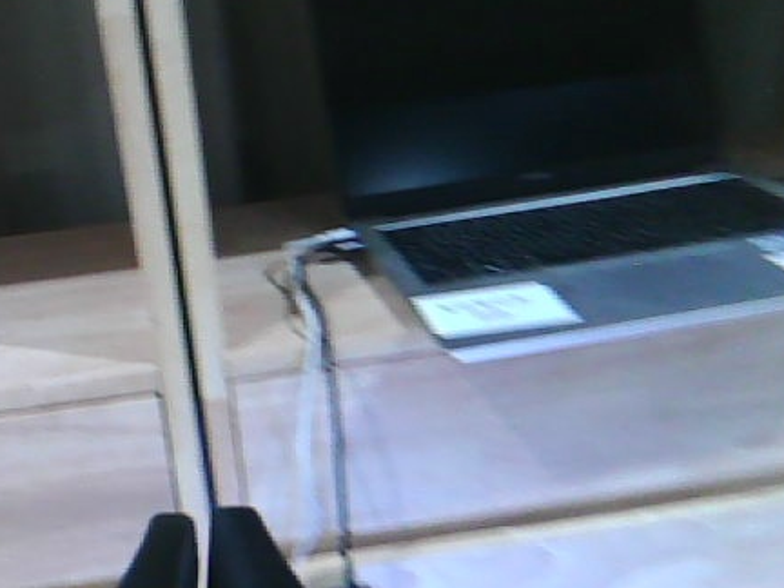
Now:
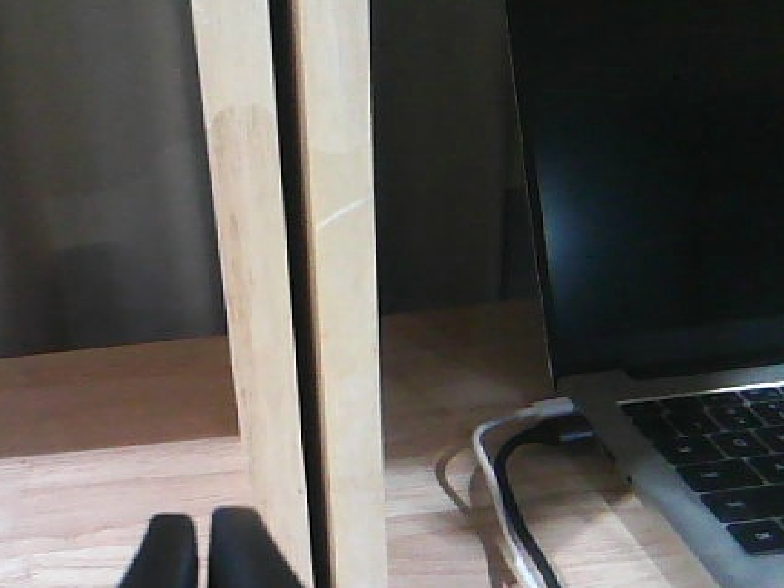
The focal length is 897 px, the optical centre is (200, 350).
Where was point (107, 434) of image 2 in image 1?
[57, 272]
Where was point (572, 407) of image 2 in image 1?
[351, 233]
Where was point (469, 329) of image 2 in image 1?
[304, 207]
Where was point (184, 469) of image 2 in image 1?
[108, 284]
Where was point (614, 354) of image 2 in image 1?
[381, 205]
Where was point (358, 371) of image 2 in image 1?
[191, 161]
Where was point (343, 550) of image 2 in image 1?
[191, 269]
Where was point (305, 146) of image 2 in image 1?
[155, 39]
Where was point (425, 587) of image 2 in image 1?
[250, 319]
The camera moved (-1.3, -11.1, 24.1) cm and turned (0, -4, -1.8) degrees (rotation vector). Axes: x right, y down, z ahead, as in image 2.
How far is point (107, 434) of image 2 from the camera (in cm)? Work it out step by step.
In image 1: (57, 272)
Lens distortion: small
With the camera's turn undone = (57, 272) rotated by (0, 4, 1.8) degrees = (123, 269)
Disparity in y = 269 − 434 = -165 px
Pixels from centre = 269 − 350 = -81 px
Depth = (focal length × move down − pixels from centre × move ahead) ÷ disparity = (897 × (-11.1) − (-81) × 24.1) ÷ (-165) = (-9956.7 − (-1952.1)) ÷ (-165) = -8004.6 ÷ (-165) = 48.5 cm
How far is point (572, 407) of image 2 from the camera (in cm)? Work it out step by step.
In image 1: (351, 233)
Lens distortion: small
With the camera's turn undone = (351, 233) rotated by (0, 4, 1.8) degrees = (420, 237)
Disparity in y = 237 − 407 = -170 px
Pixels from centre = 237 − 350 = -113 px
Depth = (focal length × move down − pixels from centre × move ahead) ÷ disparity = (897 × (-11.1) − (-113) × 24.1) ÷ (-170) = (-9956.7 − (-2723.3)) ÷ (-170) = -7233.4 ÷ (-170) = 42.5 cm
